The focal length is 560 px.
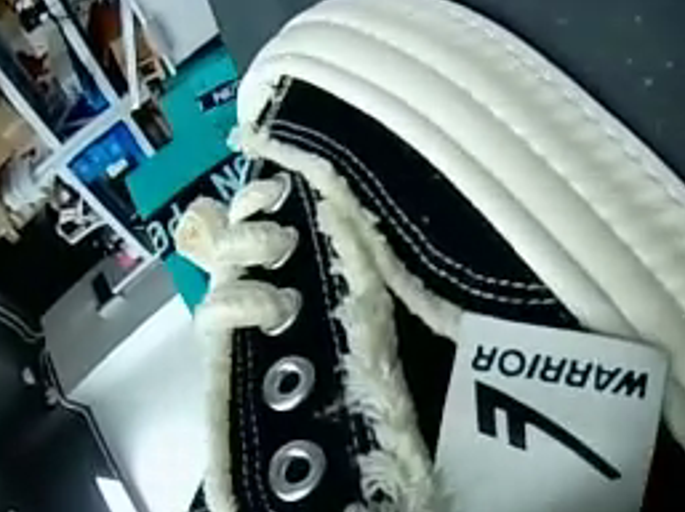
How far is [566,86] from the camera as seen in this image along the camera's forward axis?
0.10 m

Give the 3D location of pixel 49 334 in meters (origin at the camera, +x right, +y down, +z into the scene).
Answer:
(-1.830, 0.345, 3.101)

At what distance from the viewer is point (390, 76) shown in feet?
0.40

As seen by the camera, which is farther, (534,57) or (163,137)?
(163,137)

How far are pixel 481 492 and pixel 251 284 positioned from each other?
0.07m

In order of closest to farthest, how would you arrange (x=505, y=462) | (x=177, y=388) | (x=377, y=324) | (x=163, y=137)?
(x=505, y=462) < (x=377, y=324) < (x=163, y=137) < (x=177, y=388)

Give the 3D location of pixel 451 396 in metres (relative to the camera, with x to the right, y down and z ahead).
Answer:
(0.018, 0.023, 0.089)

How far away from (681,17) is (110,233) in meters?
2.89

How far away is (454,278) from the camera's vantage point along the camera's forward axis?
10.2 cm

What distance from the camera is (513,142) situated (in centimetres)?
10.2

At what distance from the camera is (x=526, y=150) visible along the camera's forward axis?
10.1 cm

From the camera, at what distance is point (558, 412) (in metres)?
0.08

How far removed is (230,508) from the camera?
0.308 feet

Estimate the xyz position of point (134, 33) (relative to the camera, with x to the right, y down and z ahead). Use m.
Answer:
(-0.535, -0.559, 1.241)

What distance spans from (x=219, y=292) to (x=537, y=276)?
72mm

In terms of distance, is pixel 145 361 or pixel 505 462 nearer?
pixel 505 462

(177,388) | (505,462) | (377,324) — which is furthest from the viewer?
(177,388)

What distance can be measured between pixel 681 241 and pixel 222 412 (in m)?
0.09

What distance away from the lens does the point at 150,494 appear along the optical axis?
2.83m

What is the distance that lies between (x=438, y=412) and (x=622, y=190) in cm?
5.2

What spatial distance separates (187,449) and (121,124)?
5.626ft

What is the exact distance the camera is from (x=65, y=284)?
10.380 feet

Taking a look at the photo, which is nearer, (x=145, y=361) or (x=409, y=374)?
(x=409, y=374)
